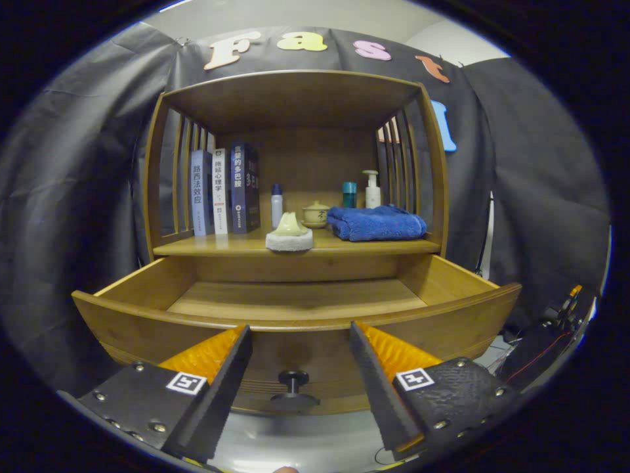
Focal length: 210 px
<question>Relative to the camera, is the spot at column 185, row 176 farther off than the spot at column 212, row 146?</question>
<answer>No.</answer>
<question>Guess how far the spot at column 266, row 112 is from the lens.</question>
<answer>485 mm.</answer>
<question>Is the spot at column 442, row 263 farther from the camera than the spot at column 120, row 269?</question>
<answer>No.</answer>
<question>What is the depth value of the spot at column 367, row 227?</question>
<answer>378 mm.</answer>
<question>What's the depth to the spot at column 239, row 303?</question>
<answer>368 mm.</answer>
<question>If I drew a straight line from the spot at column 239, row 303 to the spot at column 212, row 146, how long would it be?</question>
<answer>567 mm.</answer>
